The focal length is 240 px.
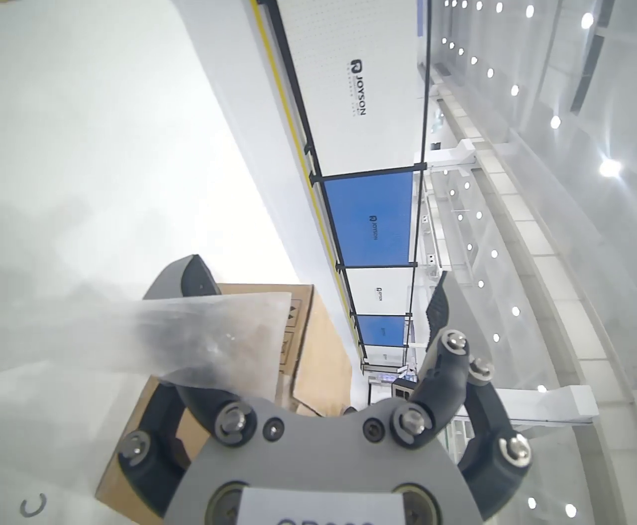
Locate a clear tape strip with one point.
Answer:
[209, 328]

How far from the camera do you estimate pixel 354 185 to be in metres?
2.491

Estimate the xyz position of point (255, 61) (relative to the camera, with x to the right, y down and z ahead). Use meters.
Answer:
(-0.467, -1.335, 1.512)

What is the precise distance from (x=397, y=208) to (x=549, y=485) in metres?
5.834

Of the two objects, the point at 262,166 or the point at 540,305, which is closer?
the point at 262,166

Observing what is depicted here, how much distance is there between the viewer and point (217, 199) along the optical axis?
1.163ft

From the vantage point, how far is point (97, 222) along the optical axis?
0.204 meters

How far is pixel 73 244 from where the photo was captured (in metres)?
0.187

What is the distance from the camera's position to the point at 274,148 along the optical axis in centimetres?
179.7

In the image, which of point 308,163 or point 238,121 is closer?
point 238,121

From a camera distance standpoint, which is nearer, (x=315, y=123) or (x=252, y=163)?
(x=252, y=163)

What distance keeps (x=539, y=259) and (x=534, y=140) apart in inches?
107.87

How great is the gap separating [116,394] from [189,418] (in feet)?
0.244

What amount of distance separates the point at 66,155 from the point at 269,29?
2.223 meters

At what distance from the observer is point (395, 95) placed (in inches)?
72.48

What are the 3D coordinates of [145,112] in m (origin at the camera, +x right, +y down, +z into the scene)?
(-0.195, -0.162, 0.243)

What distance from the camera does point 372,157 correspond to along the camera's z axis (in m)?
2.241

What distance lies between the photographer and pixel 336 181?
2.496m
